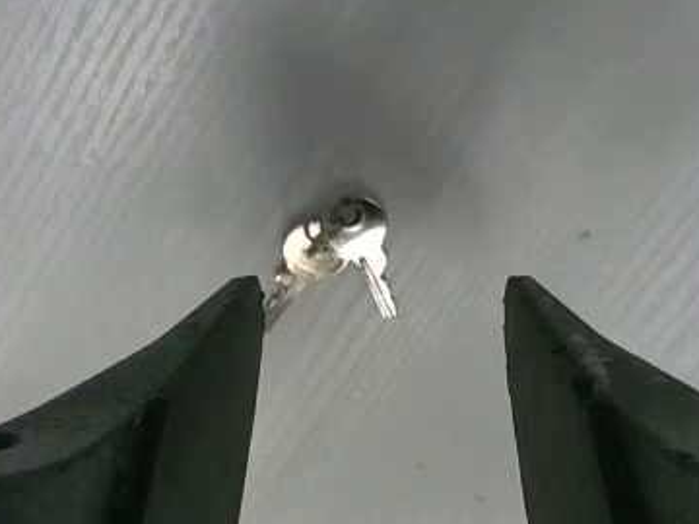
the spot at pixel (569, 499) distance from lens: 0.09 metres.
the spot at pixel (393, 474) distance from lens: 0.20 metres.
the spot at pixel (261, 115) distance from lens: 0.16 metres.
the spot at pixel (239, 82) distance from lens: 0.15 metres.
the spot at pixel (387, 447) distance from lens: 0.20 metres.
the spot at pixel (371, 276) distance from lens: 0.17 metres.
